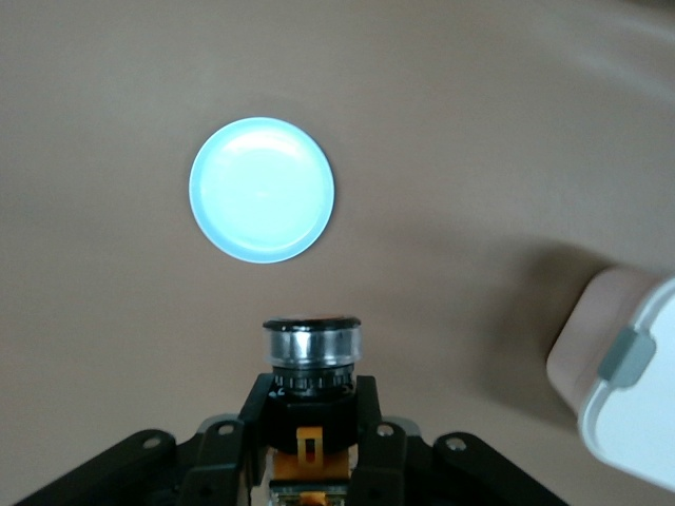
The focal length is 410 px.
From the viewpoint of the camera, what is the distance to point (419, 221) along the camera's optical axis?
55.4 centimetres

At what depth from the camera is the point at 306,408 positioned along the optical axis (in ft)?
0.432

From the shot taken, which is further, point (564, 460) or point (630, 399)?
point (564, 460)

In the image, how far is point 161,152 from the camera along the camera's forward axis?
0.531m

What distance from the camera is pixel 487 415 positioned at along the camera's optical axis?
61.2cm

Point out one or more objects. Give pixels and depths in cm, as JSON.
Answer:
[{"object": "orange switch", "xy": [310, 464], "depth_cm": 13.0}]

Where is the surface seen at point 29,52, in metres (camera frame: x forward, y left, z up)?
(0.505, 0.388, 0.255)

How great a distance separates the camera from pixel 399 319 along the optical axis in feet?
1.905

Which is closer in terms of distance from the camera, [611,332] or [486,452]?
[486,452]

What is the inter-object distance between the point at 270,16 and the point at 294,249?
11.47 inches

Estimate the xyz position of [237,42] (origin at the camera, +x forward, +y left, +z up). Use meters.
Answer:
(0.506, 0.128, 0.268)

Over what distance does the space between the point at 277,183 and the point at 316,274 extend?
13.3cm

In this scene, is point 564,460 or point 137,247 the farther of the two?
point 564,460

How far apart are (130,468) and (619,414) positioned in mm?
510

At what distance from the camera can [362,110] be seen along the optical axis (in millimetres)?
524

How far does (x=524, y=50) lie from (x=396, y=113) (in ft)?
0.586

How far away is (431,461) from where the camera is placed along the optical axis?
0.360ft

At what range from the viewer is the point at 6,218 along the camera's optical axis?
0.546 m
